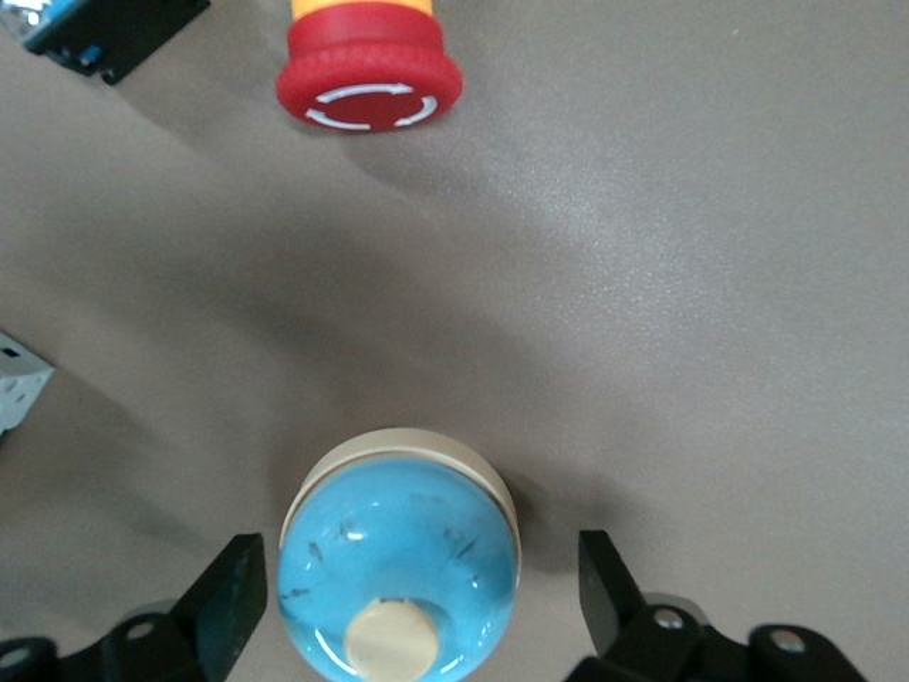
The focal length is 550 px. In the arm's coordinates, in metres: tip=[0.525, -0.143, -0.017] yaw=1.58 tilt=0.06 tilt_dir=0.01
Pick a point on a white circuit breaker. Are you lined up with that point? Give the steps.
White circuit breaker: pixel (26, 372)
Going straight down, the gripper lands at: (421, 543)
Offset right in the picture ≈ -0.095 m
Offset up in the picture ≈ 0.058 m
Picture right, in the arm's axes = (cos(yaw), sin(yaw)) = (cos(1.58), sin(1.58)) = (-0.009, 1.000)
Picture up, in the arm's axes = (-sin(yaw), cos(yaw)) = (-1.000, -0.009)
Move = offset right · picture right + offset up · picture up = -0.095 · (-0.009, 1.000) + 0.058 · (-1.000, -0.009) = (-0.057, -0.096) m
Goal = tip + move = (0.525, -0.143) + (-0.057, -0.096) = (0.468, -0.239) m
Distance to move = √((-0.057)² + (-0.096)²) = 0.112 m
Lined up (within 0.02 m)? 0.112 ≥ 0.02, so no
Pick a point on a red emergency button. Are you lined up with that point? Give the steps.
Red emergency button: pixel (371, 70)
Going straight down, the gripper lands at: (421, 543)
Offset right in the picture ≈ -0.004 m
Offset up in the picture ≈ 0.119 m
Picture right, in the arm's axes = (cos(yaw), sin(yaw)) = (cos(1.58), sin(1.58)) = (-0.009, 1.000)
Picture up, in the arm's axes = (-sin(yaw), cos(yaw)) = (-1.000, -0.009)
Move = offset right · picture right + offset up · picture up = -0.004 · (-0.009, 1.000) + 0.119 · (-1.000, -0.009) = (-0.119, -0.005) m
Goal = tip + move = (0.525, -0.143) + (-0.119, -0.005) = (0.406, -0.148) m
Distance to move = √((-0.119)² + (-0.005)²) = 0.119 m
Lined up (within 0.02 m)? 0.119 ≥ 0.02, so no
